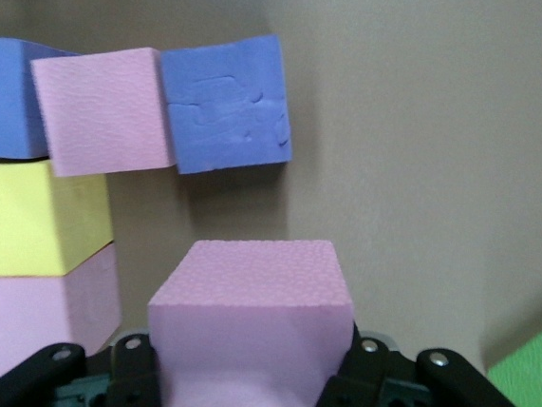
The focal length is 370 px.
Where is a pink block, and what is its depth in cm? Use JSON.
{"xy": [44, 306], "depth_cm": 20.6}
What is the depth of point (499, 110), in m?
0.236
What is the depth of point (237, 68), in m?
0.180
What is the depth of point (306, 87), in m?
0.236
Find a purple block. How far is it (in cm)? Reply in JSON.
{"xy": [224, 102], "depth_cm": 18.3}
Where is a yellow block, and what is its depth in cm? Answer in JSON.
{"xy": [36, 217], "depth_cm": 19.6}
